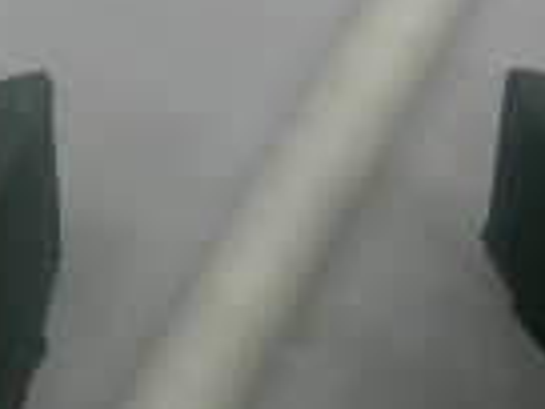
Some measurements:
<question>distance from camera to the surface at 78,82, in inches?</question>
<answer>Depth: 5in.</answer>
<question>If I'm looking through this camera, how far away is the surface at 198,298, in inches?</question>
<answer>The surface at 198,298 sits about 4in away.</answer>
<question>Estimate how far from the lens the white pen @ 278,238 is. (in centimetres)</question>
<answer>Close to 10cm.</answer>
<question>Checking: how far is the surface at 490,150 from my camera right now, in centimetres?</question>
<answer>It's roughly 12cm from the lens.</answer>
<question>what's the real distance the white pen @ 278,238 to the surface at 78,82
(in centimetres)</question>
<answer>Best guess: 4cm.</answer>
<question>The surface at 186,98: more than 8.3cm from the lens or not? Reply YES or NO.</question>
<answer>YES.</answer>
